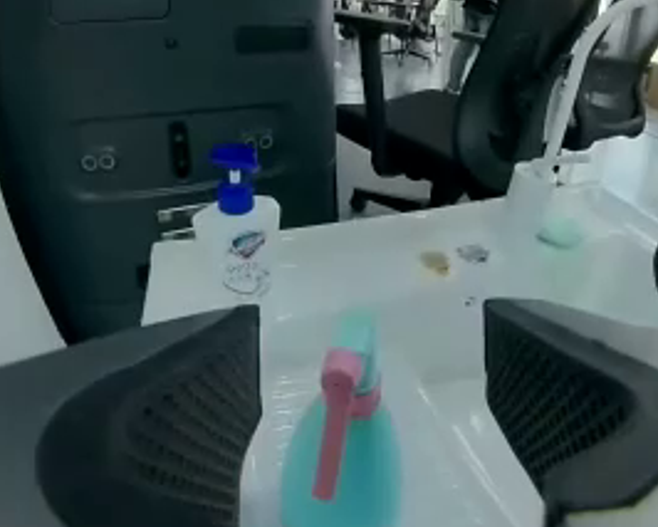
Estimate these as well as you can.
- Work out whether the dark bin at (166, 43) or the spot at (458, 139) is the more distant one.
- the spot at (458, 139)
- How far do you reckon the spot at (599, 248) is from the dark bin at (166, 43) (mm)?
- around 665 millimetres
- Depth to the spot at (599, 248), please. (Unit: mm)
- around 475 millimetres
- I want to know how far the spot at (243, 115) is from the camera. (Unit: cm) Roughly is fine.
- around 51 centimetres
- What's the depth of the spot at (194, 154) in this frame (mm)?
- around 514 millimetres
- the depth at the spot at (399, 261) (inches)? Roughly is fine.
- around 17 inches
